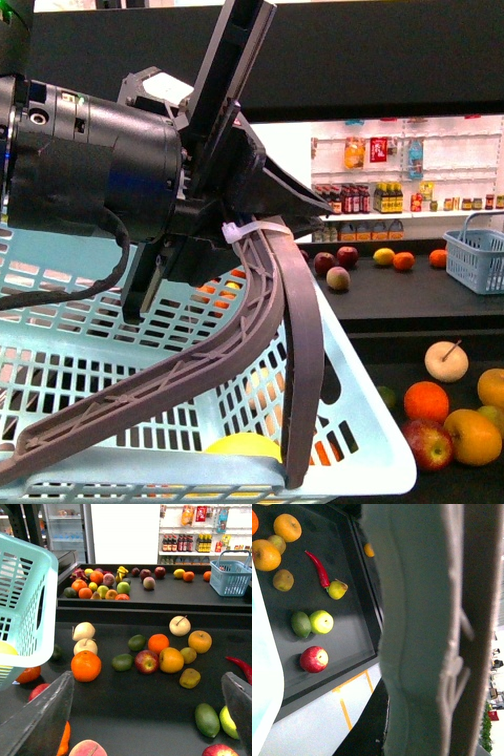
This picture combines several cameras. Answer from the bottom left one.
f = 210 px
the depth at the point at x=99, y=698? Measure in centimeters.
62.8

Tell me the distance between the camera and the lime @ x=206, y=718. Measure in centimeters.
51.1

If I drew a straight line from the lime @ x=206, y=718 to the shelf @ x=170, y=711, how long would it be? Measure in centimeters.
10.2

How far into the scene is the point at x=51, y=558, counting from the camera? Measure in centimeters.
41.4

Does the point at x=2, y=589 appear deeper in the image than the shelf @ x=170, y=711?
Nope.

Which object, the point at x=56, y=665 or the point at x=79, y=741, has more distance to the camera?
point at x=56, y=665

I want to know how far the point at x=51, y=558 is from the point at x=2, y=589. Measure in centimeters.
16.9

